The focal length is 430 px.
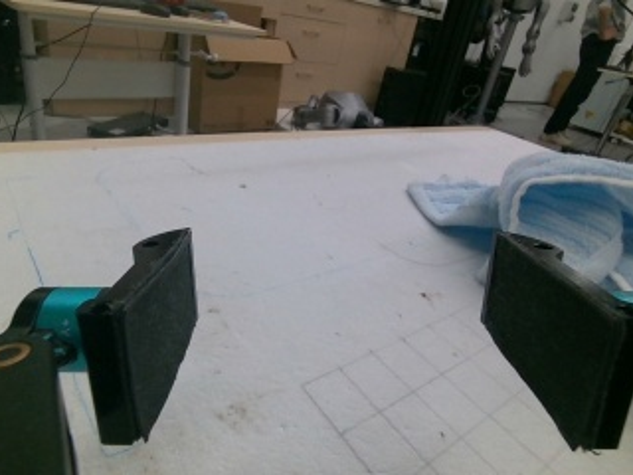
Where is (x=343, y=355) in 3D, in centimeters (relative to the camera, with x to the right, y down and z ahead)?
(1.1, 5.1, 18.6)

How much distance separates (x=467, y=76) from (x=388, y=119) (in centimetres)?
98.5

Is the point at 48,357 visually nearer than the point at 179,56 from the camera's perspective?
Yes

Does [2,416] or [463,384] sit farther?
[463,384]

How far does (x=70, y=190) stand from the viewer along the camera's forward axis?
264 millimetres

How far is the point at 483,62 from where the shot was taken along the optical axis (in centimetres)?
354.1

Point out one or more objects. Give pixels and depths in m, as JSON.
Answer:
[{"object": "cloth", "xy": [592, 202], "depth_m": 0.261}]

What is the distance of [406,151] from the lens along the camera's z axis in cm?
48.7

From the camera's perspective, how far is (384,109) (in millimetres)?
3135

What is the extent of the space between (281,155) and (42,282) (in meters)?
0.25

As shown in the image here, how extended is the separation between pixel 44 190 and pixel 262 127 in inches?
96.75

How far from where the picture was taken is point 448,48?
142.9 centimetres

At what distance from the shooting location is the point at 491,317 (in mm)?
102

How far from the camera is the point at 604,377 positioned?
6.8 cm

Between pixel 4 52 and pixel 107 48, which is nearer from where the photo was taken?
pixel 107 48

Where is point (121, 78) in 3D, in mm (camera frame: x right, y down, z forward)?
(-798, -652, 1718)

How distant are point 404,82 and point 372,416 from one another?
316.4 centimetres

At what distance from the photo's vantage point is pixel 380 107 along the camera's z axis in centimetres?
317.6
